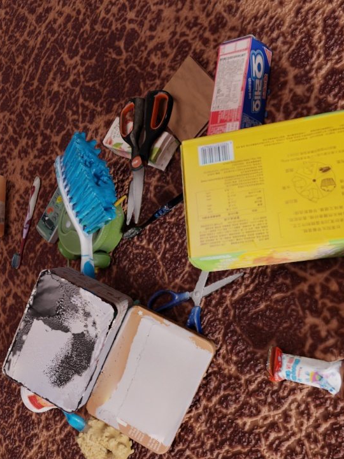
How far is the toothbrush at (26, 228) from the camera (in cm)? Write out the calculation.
Edges: (38, 177), (14, 268)
Real size across the view ≈ 18.6 cm
Size in the image = sqrt((38 - 14)^2 + (268 - 177)^2) = 94 px
Focal length ≈ 580 px
Distance from the camera = focal length * real size / size in the image = 580 * 18.6 / 94 = 114.8 cm
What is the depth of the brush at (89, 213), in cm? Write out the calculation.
Edges: (61, 156), (93, 277)
Real size across the view ≈ 19.5 cm
Size in the image = sqrt((93 - 61)^2 + (277 - 156)^2) = 125 px
Distance from the camera = focal length * real size / size in the image = 580 * 19.5 / 125 = 90.5 cm
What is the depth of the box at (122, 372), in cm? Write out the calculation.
Edges: (20, 319), (192, 401)
Real size across the view ≈ 26.8 cm
Size in the image = sqrt((192 - 20)^2 + (401 - 319)^2) = 191 px
Distance from the camera = focal length * real size / size in the image = 580 * 26.8 / 191 = 81.4 cm
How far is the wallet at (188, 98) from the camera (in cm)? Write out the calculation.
Edges: (191, 56), (178, 139)
Real size across the view ≈ 13.0 cm
Size in the image = sqrt((191 - 178)^2 + (139 - 56)^2) = 84 px
Distance from the camera = focal length * real size / size in the image = 580 * 13.0 / 84 = 89.8 cm
